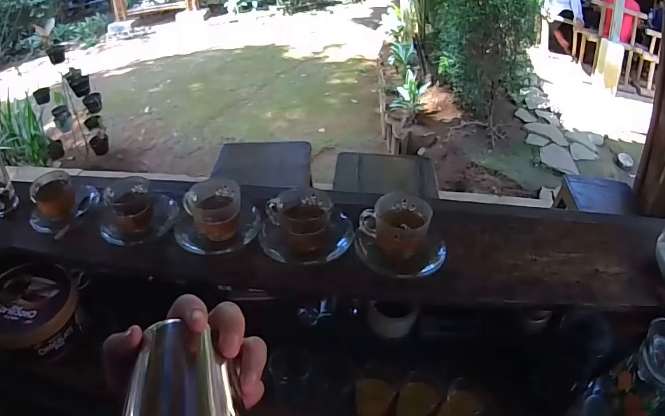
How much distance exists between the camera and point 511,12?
8.258 feet

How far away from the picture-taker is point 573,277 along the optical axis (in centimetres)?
60.0

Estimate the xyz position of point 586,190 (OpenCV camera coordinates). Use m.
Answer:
(0.836, -0.054, 1.228)

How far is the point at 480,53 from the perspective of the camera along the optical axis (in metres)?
2.72

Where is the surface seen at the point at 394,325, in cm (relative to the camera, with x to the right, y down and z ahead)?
(10.4, 18.9, 67.8)

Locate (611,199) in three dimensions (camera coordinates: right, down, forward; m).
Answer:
(0.912, -0.025, 1.182)

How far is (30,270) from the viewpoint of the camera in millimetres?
630

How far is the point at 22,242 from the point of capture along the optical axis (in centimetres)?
63.9

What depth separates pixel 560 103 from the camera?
11.924ft

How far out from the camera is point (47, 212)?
65.2 cm

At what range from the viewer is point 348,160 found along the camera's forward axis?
134.0 centimetres

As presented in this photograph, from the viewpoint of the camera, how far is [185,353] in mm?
221

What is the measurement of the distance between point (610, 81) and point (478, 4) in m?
2.46
